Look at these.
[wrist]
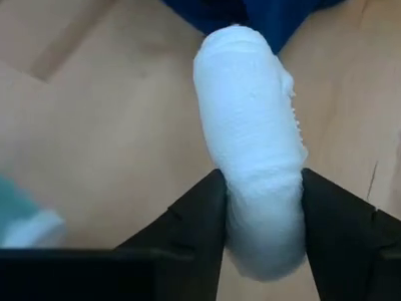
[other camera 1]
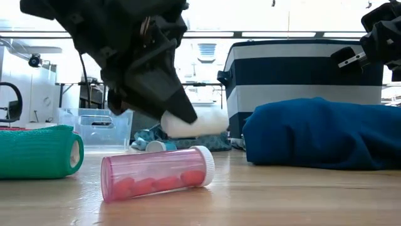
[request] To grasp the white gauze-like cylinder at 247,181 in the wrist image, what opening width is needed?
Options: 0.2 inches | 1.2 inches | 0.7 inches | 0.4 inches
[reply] 1.2 inches
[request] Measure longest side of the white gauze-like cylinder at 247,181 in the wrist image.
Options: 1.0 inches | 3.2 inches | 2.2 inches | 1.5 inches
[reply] 3.2 inches
